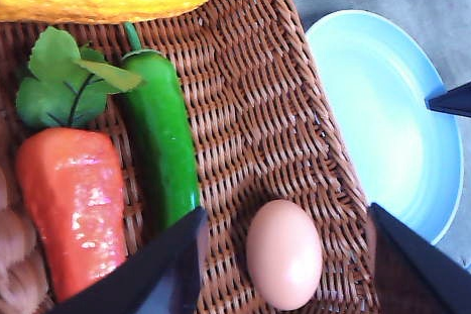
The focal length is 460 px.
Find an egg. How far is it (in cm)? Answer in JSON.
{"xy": [283, 240], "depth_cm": 25.6}
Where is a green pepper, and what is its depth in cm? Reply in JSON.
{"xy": [153, 106], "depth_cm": 23.8}
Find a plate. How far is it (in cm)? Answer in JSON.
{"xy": [377, 76], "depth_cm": 42.7}
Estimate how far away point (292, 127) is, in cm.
29.1
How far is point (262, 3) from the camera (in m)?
0.29
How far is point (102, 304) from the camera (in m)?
0.08
